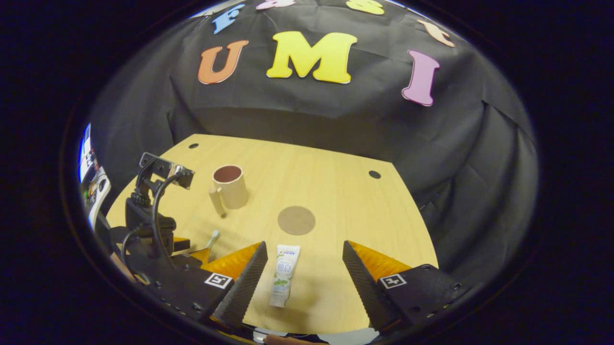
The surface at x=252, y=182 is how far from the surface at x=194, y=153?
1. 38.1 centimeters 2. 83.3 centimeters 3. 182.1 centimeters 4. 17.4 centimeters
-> 1
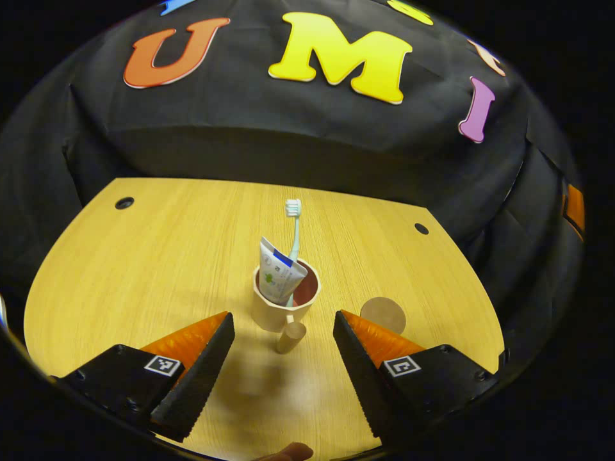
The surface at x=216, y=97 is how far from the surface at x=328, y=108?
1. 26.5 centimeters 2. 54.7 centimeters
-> 1
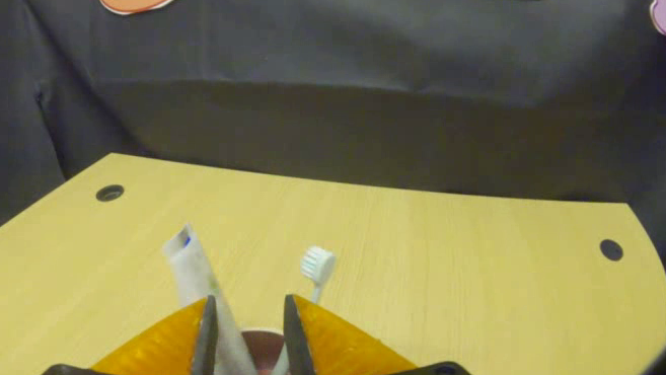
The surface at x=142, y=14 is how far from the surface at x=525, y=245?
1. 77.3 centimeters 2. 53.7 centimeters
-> 1
